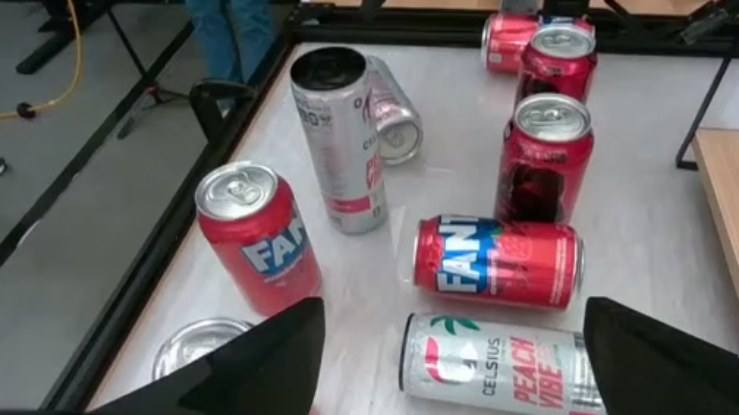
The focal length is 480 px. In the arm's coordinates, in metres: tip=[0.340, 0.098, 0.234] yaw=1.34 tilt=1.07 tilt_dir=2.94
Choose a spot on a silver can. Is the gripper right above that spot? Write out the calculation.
Silver can: pixel (330, 69)
Where the gripper would land: below the image
Error right in the image ≈ -0.071 m
Error up in the image ≈ 0.248 m
Image right, in the arm's axes = (cos(yaw), sin(yaw)) = (cos(1.34), sin(1.34)) = (0.229, 0.973)
Image up, in the arm's axes = (-sin(yaw), cos(yaw)) = (-0.973, 0.229)
Move = error right × image right + error up × image up = -0.071 × (0.229, 0.973) + 0.248 × (-0.973, 0.229) = (-0.258, -0.012) m
New position = tip + move = (0.340, 0.098) + (-0.258, -0.012) = (0.082, 0.086) m
Distance to move = √((-0.258)² + (-0.012)²) = 0.258 m
Lined up (within 0.02 m)? 0.258 ≥ 0.02, so no
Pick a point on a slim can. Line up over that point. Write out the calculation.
Slim can: pixel (515, 368)
Where the gripper would land: below the image
Error right in the image ≈ 0.045 m
Error up in the image ≈ 0.074 m
Image right, in the arm's axes = (cos(yaw), sin(yaw)) = (cos(1.34), sin(1.34)) = (0.229, 0.973)
Image up, in the arm's axes = (-sin(yaw), cos(yaw)) = (-0.973, 0.229)
Move = error right × image right + error up × image up = 0.045 × (0.229, 0.973) + 0.074 × (-0.973, 0.229) = (-0.062, 0.061) m
New position = tip + move = (0.340, 0.098) + (-0.062, 0.061) = (0.278, 0.159) m
Distance to move = √((-0.062)² + 0.061²) = 0.087 m
Lined up to begin with (within 0.02 m)? 0.087 ≥ 0.02, so no
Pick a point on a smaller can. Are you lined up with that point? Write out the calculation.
Smaller can: pixel (486, 260)
Where the gripper would land: below the image
Error right in the image ≈ 0.035 m
Error up in the image ≈ 0.153 m
Image right, in the arm's axes = (cos(yaw), sin(yaw)) = (cos(1.34), sin(1.34)) = (0.229, 0.973)
Image up, in the arm's axes = (-sin(yaw), cos(yaw)) = (-0.973, 0.229)
Move = error right × image right + error up × image up = 0.035 × (0.229, 0.973) + 0.153 × (-0.973, 0.229) = (-0.141, 0.069) m
New position = tip + move = (0.340, 0.098) + (-0.141, 0.069) = (0.199, 0.167) m
Distance to move = √((-0.141)² + 0.069²) = 0.157 m
Lined up (within 0.02 m)? 0.157 ≥ 0.02, so no
